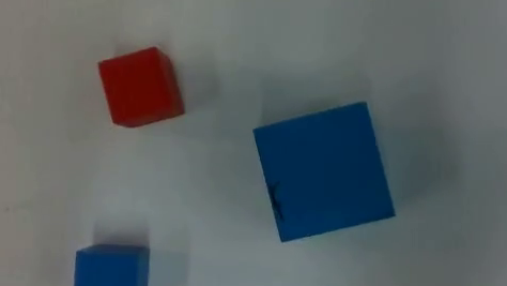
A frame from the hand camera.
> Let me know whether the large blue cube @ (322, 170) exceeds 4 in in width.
No.
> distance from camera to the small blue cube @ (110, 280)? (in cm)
29.6 cm.
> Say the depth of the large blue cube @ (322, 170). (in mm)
268 mm.
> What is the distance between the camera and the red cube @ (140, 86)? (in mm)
298 mm.
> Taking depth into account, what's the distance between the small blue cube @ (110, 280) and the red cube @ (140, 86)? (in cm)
8.9 cm.
